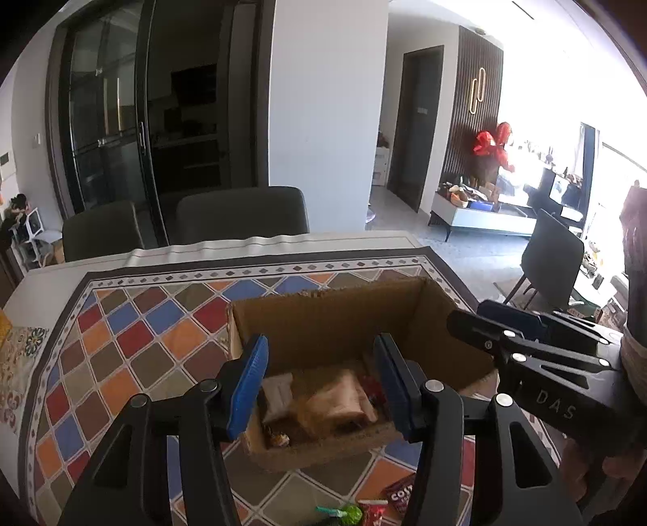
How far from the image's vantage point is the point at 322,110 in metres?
1.074

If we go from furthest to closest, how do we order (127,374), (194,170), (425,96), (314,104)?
1. (194,170)
2. (425,96)
3. (314,104)
4. (127,374)

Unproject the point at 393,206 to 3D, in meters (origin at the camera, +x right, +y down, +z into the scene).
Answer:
(0.892, -0.837, 2.875)

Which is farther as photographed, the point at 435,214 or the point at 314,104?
the point at 435,214

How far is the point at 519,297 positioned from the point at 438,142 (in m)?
1.709

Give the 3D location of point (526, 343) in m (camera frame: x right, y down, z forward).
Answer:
(0.096, 0.032, 0.082)

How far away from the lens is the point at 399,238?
0.681m

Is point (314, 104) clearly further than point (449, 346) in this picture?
Yes

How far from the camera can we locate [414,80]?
2.345m

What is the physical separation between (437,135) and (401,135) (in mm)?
962

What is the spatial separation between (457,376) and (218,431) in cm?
26.8

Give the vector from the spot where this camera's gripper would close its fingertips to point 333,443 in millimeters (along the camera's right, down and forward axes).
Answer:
(9, 79, 9)

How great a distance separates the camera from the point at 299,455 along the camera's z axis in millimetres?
146

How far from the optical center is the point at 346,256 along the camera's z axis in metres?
0.585

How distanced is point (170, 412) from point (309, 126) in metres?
1.329

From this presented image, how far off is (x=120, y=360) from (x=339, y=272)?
0.470m

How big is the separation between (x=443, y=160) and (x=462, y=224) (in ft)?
2.222

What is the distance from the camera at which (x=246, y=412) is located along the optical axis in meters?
0.079

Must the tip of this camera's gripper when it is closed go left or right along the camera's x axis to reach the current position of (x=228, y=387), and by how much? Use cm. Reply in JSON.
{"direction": "left", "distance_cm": 3.2}

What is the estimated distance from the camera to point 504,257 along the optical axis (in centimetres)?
213.9

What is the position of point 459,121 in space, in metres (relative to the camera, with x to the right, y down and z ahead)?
(1.365, -1.512, 1.817)

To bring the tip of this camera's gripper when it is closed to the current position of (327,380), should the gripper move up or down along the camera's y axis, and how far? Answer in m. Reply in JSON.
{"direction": "down", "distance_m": 0.107}

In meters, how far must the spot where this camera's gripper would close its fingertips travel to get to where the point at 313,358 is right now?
0.199

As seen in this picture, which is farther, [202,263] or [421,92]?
[421,92]

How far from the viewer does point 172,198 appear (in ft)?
8.650

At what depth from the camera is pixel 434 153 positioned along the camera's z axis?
7.337 ft

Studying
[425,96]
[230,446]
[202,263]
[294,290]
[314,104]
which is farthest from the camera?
[425,96]
